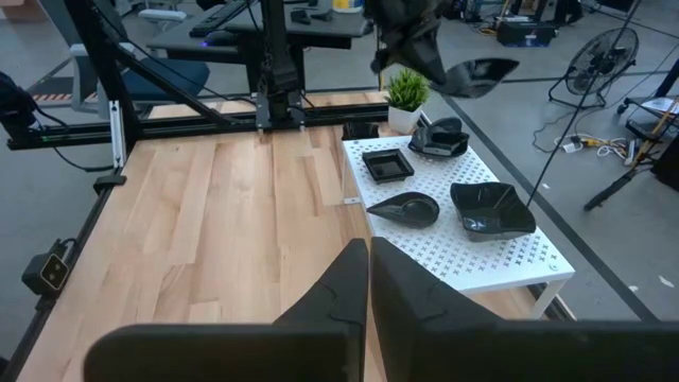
Q1. Is the surface at 50,293 set back farther from the camera than the surface at 292,31? Format: JSON
A1. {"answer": false}

Q2. Of the rounded black plate at 480,72 and the surface at 521,364, which is a longer way from the camera? Format: JSON
A2. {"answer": "rounded black plate at 480,72"}

Q3. Along the viewing direction, how far away is the surface at 204,32 (millimetres)? Roughly is fine. Format: JSON
A3. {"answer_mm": 1181}

Q4. Which is further off, the surface at 460,21 or the surface at 619,81? Format: JSON
A4. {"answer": "surface at 460,21"}

Q5. I want to know how far the surface at 123,183 is from the camera. Measure in millimetres. Roughly is fine. Format: JSON
A5. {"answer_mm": 719}

